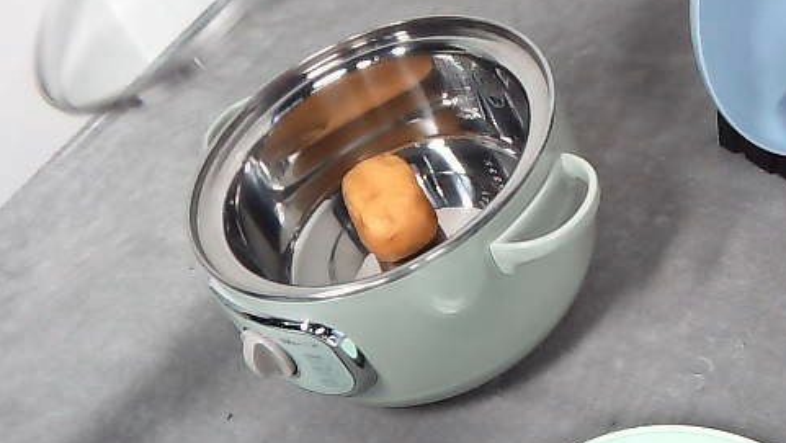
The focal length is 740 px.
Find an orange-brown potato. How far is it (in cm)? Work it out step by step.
Location: (389, 210)
Edge pixels: (355, 224), (421, 191)
Size in pixels = √((421 - 355)² + (224 - 191)²) = 74 px
Physical size ≈ 4.7 cm
Depth = focal length · physical size / size in pixels = 740 · 4.7 / 74 = 47.0 cm
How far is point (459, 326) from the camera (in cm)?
40.7
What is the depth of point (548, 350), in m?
0.482
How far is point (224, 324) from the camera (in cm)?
59.7
